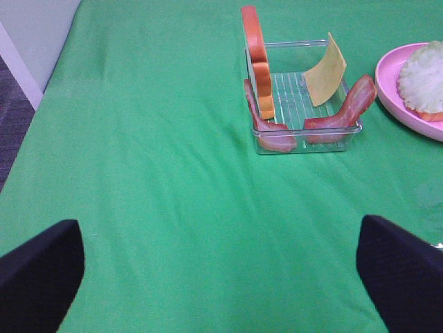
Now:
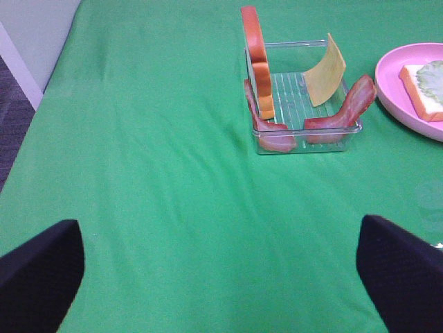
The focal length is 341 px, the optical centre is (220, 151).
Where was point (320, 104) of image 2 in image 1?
[320, 104]
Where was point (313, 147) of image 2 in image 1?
[313, 147]
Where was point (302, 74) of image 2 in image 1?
[302, 74]
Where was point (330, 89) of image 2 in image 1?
[330, 88]
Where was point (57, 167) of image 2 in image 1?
[57, 167]
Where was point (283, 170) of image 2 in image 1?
[283, 170]
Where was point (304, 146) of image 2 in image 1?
[305, 146]
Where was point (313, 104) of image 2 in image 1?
[314, 104]
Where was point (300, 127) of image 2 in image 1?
[300, 127]
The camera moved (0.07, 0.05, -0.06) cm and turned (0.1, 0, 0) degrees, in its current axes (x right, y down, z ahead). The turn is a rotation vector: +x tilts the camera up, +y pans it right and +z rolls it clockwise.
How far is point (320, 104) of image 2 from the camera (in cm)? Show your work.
In image 1: (320, 104)
Lens distortion: small
Without the rotation = (320, 104) rotated by (-0.1, 0, 0) degrees = (320, 105)
Disparity in y = 105 - 104 = 1 px, too small to triangulate
Depth by eye: about 50.7 cm
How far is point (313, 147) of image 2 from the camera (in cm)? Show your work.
In image 1: (313, 147)
Lens distortion: small
Without the rotation = (313, 147) rotated by (-0.1, 0, 0) degrees = (313, 148)
Disparity in y = 148 - 147 = 1 px, too small to triangulate
Depth by eye: about 45.4 cm
